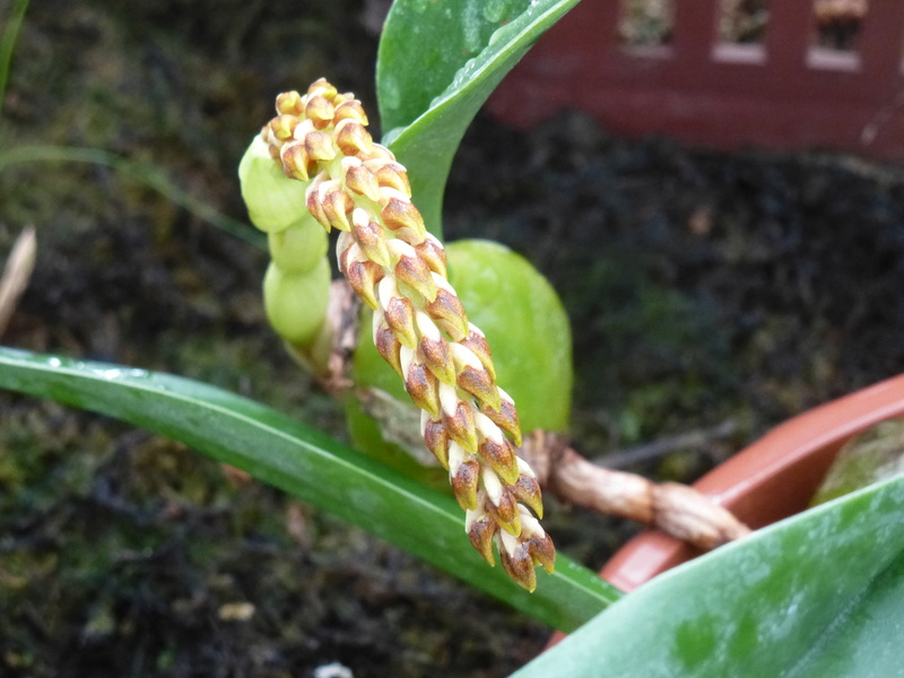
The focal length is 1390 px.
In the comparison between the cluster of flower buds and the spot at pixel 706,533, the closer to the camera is the cluster of flower buds.
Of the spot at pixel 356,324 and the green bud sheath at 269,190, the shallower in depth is the green bud sheath at 269,190.
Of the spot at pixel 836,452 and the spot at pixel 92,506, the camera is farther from the spot at pixel 92,506.
